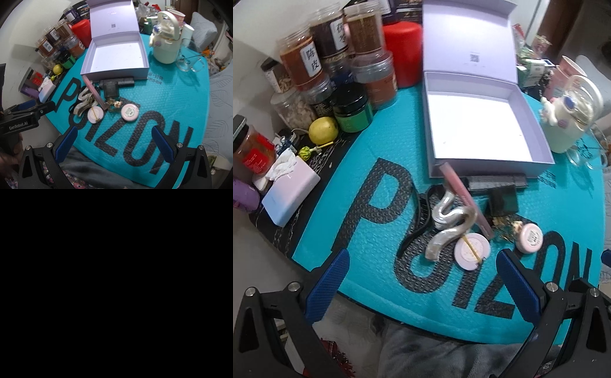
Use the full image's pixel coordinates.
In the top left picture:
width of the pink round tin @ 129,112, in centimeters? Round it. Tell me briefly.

Width-wise, the pink round tin @ 129,112 comes in at 5 centimeters.

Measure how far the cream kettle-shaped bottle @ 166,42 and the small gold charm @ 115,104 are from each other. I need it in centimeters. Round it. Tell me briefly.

The cream kettle-shaped bottle @ 166,42 and the small gold charm @ 115,104 are 24 centimeters apart.

